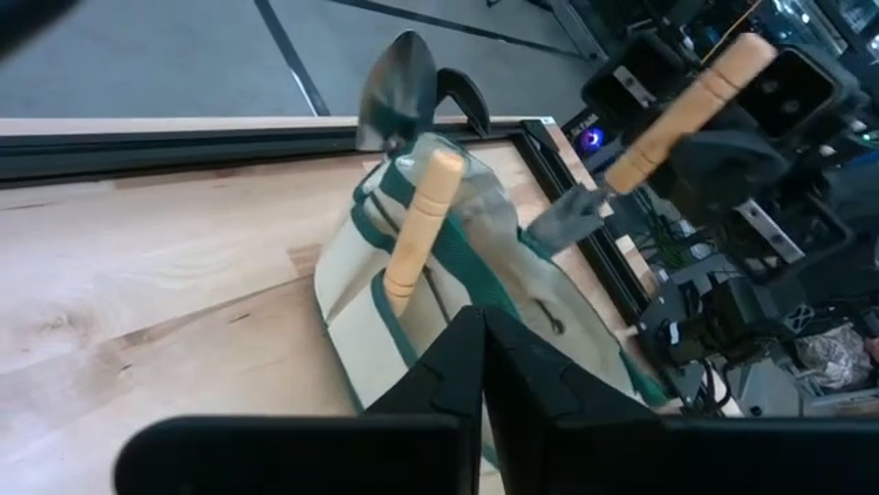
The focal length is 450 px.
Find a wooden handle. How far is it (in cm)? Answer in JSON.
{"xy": [751, 54], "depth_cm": 20.5}
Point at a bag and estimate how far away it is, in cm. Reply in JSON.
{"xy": [471, 252], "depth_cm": 21.1}
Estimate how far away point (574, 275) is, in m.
0.59
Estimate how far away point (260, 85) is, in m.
1.67
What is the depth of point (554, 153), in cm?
68.6
